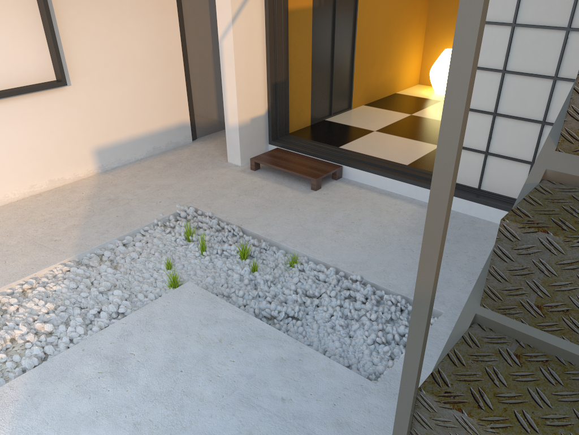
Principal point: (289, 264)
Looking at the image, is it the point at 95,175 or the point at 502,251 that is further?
the point at 95,175

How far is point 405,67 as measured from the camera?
19.3 feet

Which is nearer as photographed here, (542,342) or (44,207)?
(542,342)

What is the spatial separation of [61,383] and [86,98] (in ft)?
8.63

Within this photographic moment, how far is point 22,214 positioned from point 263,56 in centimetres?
222

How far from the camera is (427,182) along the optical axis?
365 cm

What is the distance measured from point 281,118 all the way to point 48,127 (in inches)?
74.4

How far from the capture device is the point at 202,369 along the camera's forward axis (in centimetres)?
216

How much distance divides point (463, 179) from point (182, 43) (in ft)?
8.93

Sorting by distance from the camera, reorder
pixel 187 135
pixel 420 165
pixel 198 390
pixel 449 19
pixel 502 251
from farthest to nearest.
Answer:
pixel 449 19
pixel 187 135
pixel 420 165
pixel 198 390
pixel 502 251

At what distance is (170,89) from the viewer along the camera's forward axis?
4468mm

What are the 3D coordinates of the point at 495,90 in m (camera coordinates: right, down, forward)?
(1.30, -1.10, 3.15)

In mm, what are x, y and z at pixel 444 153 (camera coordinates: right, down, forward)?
(189, -136, 609)

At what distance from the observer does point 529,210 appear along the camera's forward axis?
35.0 inches

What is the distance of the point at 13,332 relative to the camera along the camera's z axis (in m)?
2.46

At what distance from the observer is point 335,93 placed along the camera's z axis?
5.04 meters

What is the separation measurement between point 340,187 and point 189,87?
1.84 metres

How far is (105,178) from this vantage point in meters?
4.12

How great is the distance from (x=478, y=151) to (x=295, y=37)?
1935 millimetres

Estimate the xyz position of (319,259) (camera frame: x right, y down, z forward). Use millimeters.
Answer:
(180, -34, 3025)

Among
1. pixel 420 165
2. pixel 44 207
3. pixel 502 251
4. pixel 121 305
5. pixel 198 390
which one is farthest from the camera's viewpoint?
pixel 420 165

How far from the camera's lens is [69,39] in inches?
144

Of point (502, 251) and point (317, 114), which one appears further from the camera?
point (317, 114)
